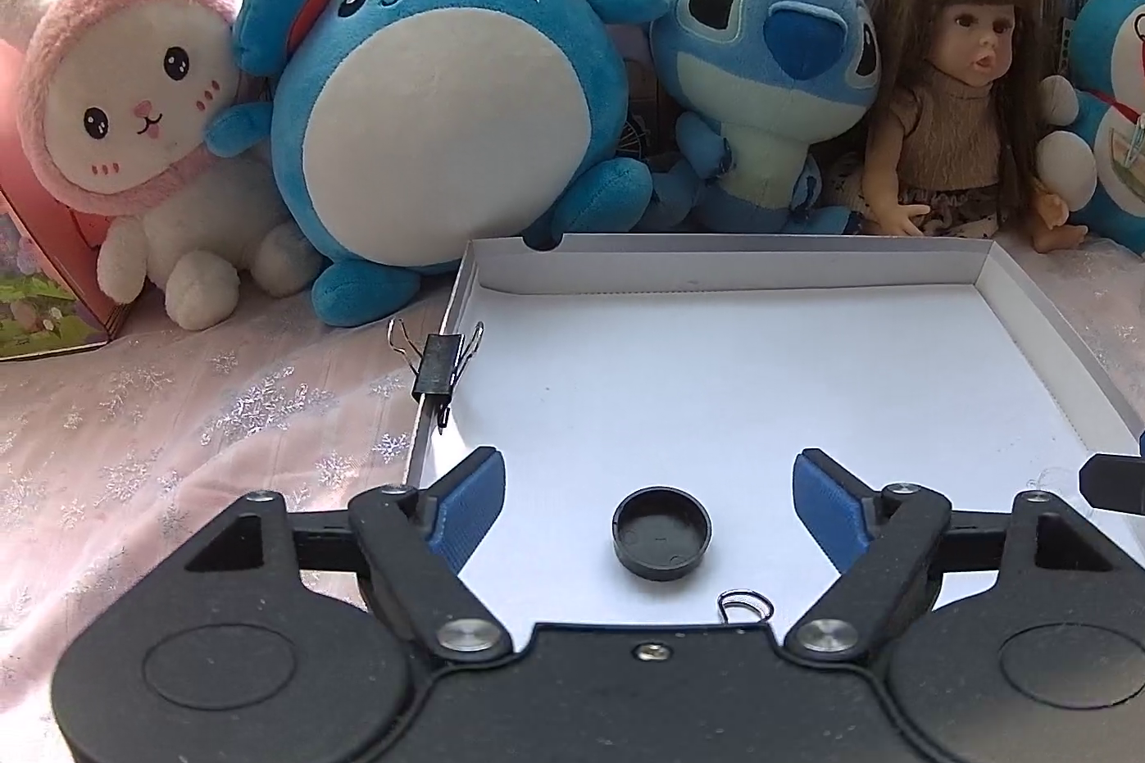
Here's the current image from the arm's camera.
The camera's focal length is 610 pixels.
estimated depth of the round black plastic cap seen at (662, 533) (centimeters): 20.0
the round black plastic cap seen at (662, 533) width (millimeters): 34
